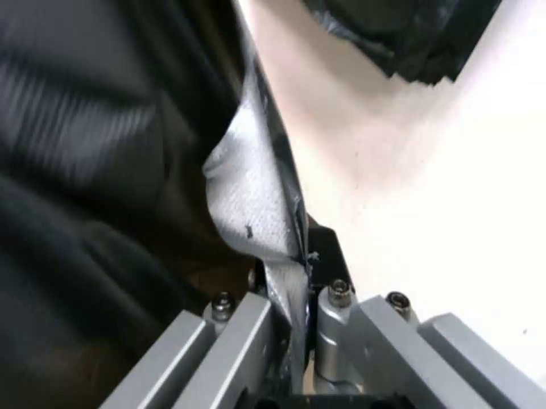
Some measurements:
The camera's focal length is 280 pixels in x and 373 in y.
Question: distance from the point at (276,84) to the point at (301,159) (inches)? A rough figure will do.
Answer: 4 in

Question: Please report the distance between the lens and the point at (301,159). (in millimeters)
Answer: 491 mm

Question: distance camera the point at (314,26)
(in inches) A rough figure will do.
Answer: 14 in

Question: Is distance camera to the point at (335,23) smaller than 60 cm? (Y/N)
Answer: Y

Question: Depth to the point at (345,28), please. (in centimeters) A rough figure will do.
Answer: 26 cm

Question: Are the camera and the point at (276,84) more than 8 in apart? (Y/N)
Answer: Y

